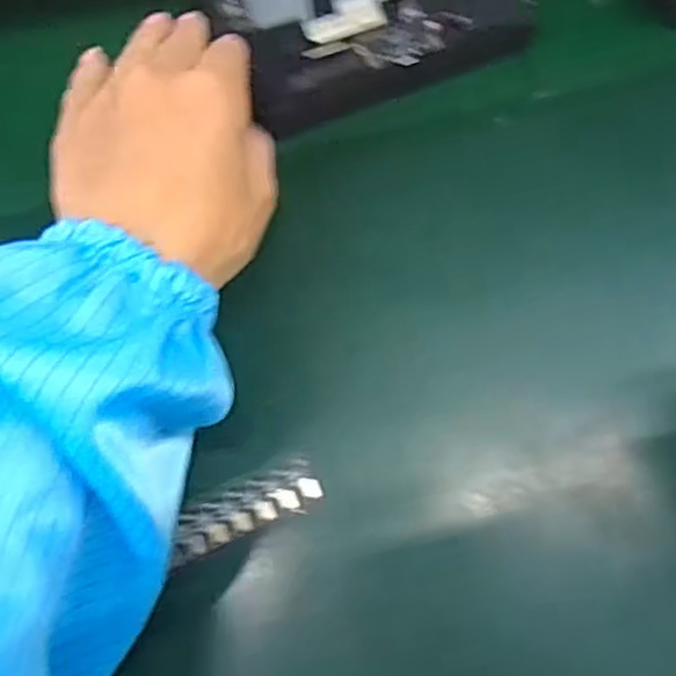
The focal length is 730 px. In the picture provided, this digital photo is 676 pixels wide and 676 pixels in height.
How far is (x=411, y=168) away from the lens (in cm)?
35.3

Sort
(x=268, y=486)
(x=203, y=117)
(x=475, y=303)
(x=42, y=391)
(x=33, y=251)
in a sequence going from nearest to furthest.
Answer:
(x=42, y=391)
(x=33, y=251)
(x=203, y=117)
(x=268, y=486)
(x=475, y=303)

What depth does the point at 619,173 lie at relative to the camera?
33.7cm

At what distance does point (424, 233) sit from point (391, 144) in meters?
0.047

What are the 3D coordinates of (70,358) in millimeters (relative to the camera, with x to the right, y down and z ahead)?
(-73, 5, 220)

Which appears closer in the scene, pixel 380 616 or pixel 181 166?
pixel 181 166

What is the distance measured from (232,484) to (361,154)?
6.38 inches

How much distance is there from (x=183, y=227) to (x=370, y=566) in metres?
0.189

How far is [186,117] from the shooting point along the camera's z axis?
0.264 meters

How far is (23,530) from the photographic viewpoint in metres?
0.227

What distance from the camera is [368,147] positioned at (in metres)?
0.351

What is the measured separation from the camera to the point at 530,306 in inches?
13.74

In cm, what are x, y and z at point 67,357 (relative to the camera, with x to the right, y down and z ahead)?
(-7.3, 0.5, 22.0)

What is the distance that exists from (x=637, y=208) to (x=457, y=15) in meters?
0.132

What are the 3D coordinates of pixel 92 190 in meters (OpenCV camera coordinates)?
(-0.082, -0.052, 0.265)

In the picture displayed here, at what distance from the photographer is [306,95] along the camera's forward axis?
0.345 meters

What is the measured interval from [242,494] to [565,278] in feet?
0.585

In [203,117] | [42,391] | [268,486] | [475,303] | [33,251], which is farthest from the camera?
[475,303]

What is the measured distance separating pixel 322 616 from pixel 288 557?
33mm

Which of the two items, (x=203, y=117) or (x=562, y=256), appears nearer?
(x=203, y=117)

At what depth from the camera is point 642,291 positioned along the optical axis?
33.6 cm

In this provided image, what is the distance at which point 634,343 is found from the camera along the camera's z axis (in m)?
0.335
